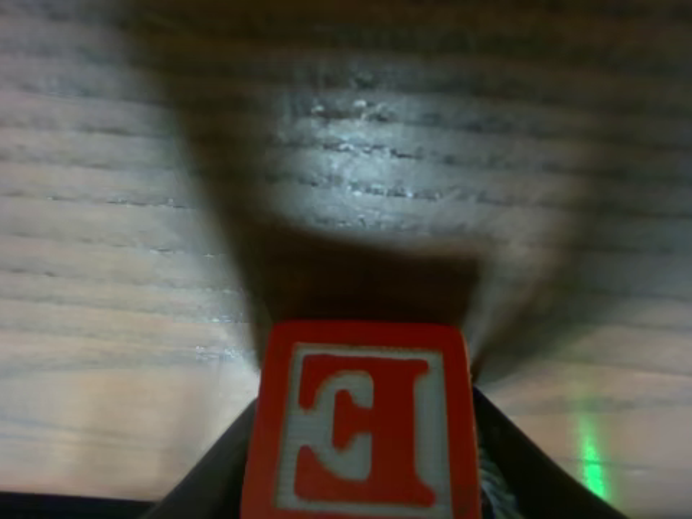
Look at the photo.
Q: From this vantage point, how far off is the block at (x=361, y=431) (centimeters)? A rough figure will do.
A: Around 6 cm.
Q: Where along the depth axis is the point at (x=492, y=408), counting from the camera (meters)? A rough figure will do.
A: Around 0.08 m.
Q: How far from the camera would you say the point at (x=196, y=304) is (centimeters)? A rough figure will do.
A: Around 7 cm.
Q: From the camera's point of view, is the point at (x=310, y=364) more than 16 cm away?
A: No.
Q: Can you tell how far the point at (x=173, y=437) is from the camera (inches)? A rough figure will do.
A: Around 6 in.
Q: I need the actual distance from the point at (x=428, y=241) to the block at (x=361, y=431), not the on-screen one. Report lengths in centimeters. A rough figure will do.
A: Around 3 cm.
